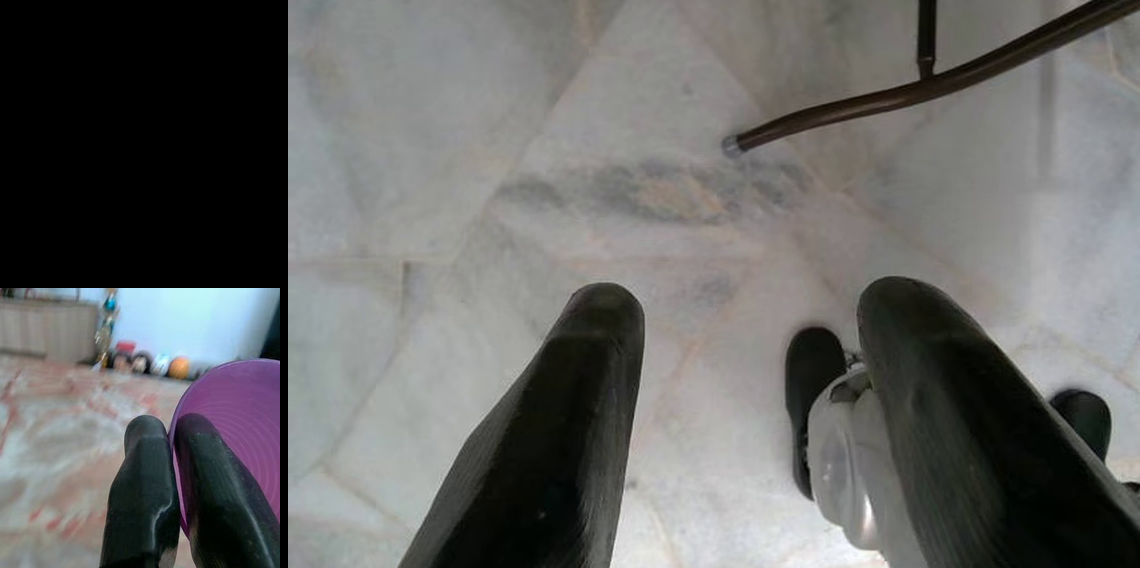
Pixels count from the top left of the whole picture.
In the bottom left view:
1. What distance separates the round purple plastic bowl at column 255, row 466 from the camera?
0.136 m
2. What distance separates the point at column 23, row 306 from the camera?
0.829 m
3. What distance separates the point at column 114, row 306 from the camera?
1.308 m
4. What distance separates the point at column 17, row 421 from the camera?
0.423 m
